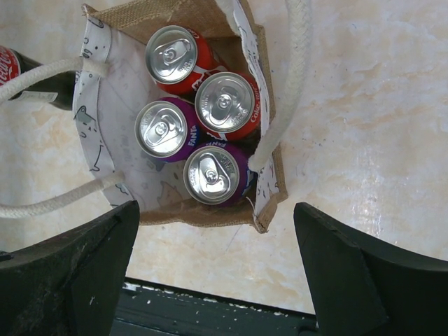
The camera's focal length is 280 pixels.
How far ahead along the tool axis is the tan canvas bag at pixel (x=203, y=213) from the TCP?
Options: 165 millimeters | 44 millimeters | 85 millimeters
44 millimeters
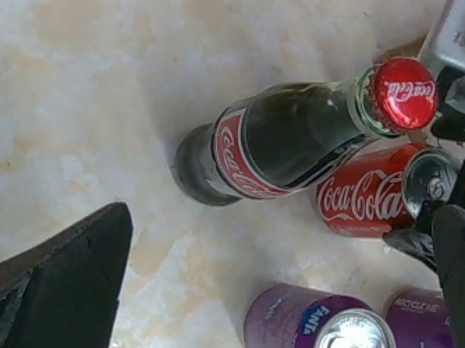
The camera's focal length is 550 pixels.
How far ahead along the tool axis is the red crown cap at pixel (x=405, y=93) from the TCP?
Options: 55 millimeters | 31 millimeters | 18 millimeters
55 millimeters
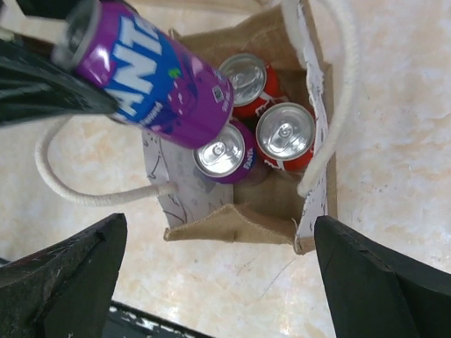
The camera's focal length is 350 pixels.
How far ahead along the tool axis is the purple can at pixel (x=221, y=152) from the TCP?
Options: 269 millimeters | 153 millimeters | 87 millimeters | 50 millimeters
153 millimeters
